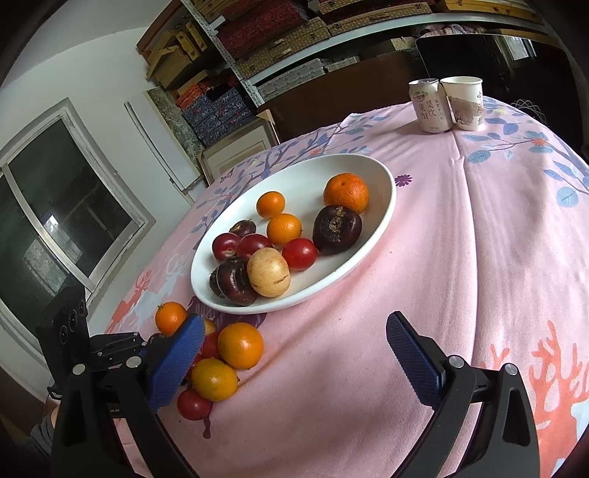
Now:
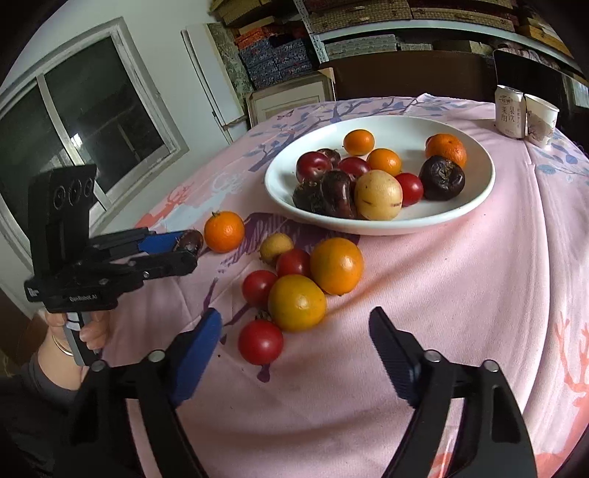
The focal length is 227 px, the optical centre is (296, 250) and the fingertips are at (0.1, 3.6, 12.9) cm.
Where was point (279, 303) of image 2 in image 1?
[197, 382]
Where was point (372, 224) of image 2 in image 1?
[263, 306]
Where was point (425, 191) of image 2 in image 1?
[320, 249]
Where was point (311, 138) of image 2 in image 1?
[232, 209]
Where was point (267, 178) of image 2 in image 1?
[192, 268]
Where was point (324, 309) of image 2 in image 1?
[235, 382]
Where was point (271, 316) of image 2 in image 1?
[196, 390]
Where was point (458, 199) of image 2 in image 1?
[355, 246]
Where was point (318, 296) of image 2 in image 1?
[226, 374]
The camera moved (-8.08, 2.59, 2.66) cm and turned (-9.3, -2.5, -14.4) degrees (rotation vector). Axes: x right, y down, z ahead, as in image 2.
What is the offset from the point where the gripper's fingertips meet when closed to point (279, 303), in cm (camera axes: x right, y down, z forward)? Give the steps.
Same point in image 1: (197, 382)
Lens distortion: too large to triangulate
Depth by eye ≈ 13.3 cm
Right of the camera = (x - centre x) * depth / focal length = (279 - 296) * 13.3 / 227 = -1.0 cm
Down from the camera = (y - centre y) * depth / focal length = (303 - 250) * 13.3 / 227 = 3.1 cm
Offset = (right, down, depth) - fingertips = (-1.0, 3.1, 13.3) - (0.1, 3.6, 12.9) = (-1.1, -0.5, 0.4) cm
Between the fingers? yes
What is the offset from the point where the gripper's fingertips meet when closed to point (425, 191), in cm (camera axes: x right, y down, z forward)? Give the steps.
Same point in image 1: (320, 249)
Lens distortion: too large to triangulate
Depth by eye ≈ 17.4 cm
Right of the camera ≈ 11.5 cm
Down from the camera ≈ -5.3 cm
Offset = (right, down, depth) - fingertips = (11.5, -5.3, 17.4) - (0.1, 3.6, 12.9) = (11.4, -8.9, 4.5) cm
Between the fingers? no
